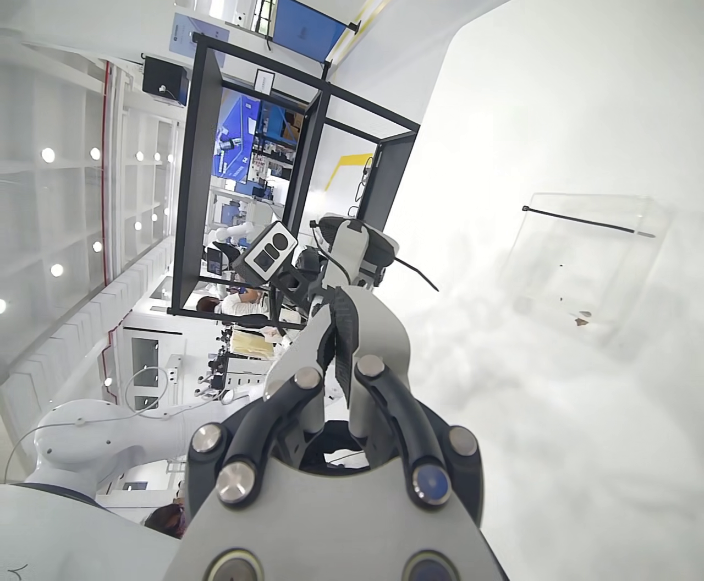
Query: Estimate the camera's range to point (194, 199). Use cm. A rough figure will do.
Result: 76 cm
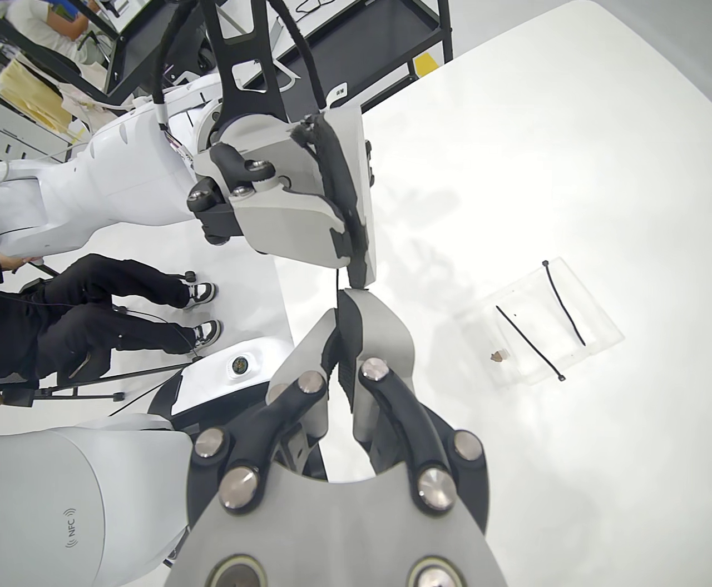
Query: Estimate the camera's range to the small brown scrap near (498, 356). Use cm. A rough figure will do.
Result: 29 cm
